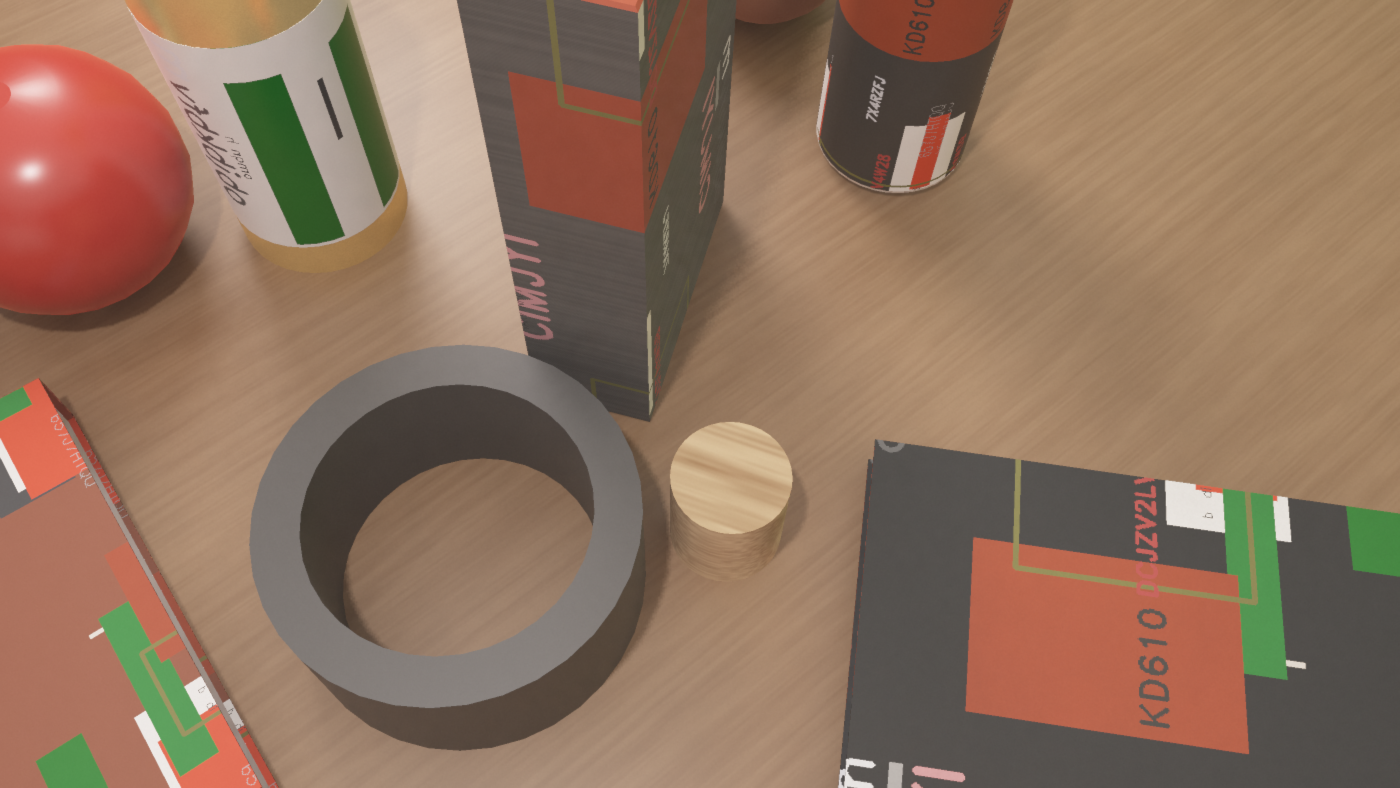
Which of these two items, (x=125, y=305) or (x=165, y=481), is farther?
(x=125, y=305)

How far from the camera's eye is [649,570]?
0.364 m

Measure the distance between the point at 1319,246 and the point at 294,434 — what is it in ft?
1.123

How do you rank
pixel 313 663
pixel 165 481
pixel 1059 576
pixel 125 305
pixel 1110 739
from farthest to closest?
pixel 125 305
pixel 165 481
pixel 1059 576
pixel 1110 739
pixel 313 663

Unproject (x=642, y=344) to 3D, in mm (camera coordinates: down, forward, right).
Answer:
(-14, 344, -16)

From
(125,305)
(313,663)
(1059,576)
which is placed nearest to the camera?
(313,663)

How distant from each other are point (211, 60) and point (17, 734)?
0.592ft

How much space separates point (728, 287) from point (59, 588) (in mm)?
218

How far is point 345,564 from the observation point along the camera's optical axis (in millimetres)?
362

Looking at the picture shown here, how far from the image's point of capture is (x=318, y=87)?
344 millimetres

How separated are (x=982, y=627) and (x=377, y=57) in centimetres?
29.7

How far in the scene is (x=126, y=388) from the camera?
388mm

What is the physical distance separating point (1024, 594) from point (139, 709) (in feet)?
0.786

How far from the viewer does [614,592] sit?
1.019ft

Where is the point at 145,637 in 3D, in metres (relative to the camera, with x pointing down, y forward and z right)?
(0.065, 0.326, -0.147)

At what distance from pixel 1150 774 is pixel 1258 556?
0.074 meters

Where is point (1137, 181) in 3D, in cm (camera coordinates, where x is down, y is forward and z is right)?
(-7.5, 43.6, 15.5)

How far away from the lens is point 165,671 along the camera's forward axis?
32.2 cm

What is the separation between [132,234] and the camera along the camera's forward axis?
1.190ft

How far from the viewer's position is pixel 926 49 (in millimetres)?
365

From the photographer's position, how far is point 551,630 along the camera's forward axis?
12.03 inches

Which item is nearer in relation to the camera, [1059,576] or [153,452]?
[1059,576]
